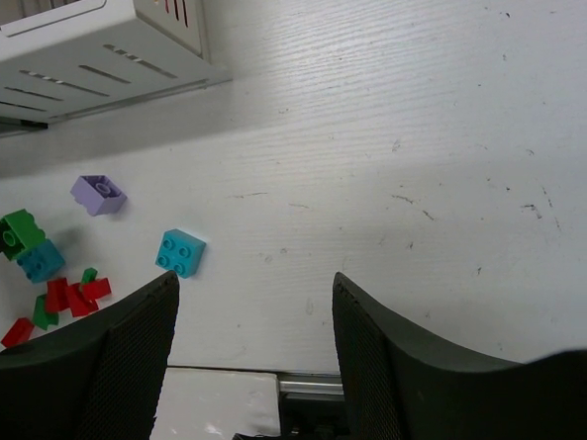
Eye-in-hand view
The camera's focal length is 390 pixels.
If a perception system reported the light blue brick near (x=181, y=250)'s side relative to the gripper in the camera view with left and right swapped by a bug, which side would it report, right or left? -> right
If you cut out the light blue brick near (x=181, y=250) and the red lego near (x=20, y=332) and pasted them in a row keeping their left-to-right order, which would be leftmost, the red lego near (x=20, y=332) or the light blue brick near (x=181, y=250)? -> the red lego
Which of the green lego near (x=18, y=228) or the red lego near (x=20, y=332) leaves more empty space between itself and the bottom of the image? -> the green lego
Suppose a haze effect is added that grows stronger toward the bottom of the picture; which of the red lego near (x=20, y=332) or the purple lego near (x=95, y=192) looks hazier? -> the red lego
Which side of the gripper, left or right, faces away from the green lego near (x=18, y=228) in the camera image? -> right
Which half of the photo, right or left, would you crop off to keep the purple lego near (x=95, y=192)? -> right
